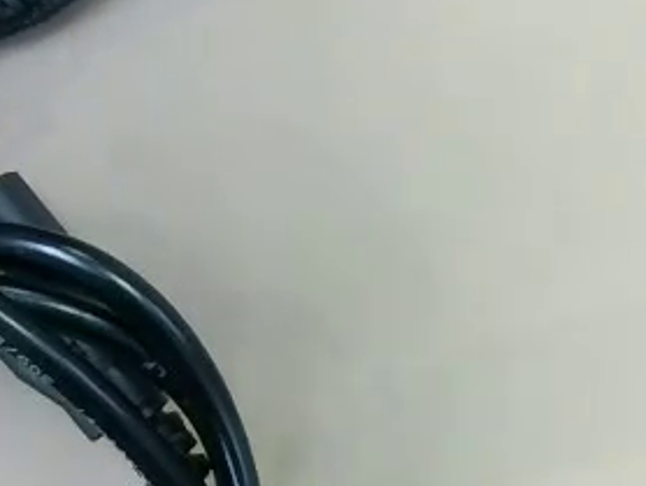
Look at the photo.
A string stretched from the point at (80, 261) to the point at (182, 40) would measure 4.9 centimetres.
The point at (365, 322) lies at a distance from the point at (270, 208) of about 3.0 centimetres.
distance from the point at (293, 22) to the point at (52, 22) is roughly 4.5 centimetres
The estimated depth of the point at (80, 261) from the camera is 13.0 centimetres.
